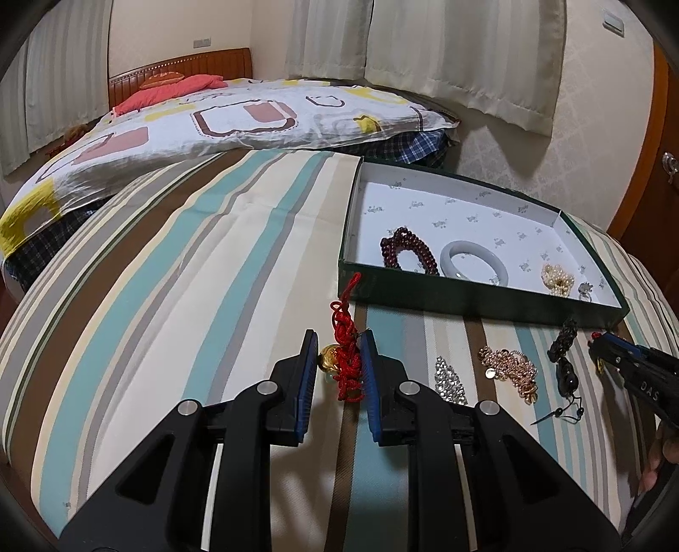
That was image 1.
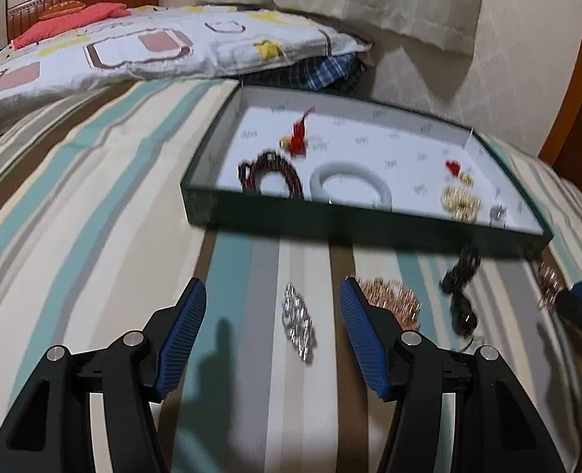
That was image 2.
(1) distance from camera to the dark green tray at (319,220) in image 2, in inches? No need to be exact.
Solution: Maybe 7 inches.
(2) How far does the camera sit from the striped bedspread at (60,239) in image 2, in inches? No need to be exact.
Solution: I'd estimate 6 inches.
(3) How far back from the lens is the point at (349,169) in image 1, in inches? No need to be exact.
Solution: Roughly 14 inches.
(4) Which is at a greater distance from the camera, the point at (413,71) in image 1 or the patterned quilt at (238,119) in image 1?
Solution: It's the point at (413,71) in image 1.
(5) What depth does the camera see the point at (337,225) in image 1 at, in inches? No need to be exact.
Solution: It's about 10 inches away.
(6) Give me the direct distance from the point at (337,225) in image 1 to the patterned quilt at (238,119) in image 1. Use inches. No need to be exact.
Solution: Roughly 19 inches in a straight line.
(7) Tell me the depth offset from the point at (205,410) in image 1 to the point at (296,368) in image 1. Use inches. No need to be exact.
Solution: It's 1 inch farther away.
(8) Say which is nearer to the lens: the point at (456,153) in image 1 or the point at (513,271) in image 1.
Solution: That would be the point at (513,271) in image 1.
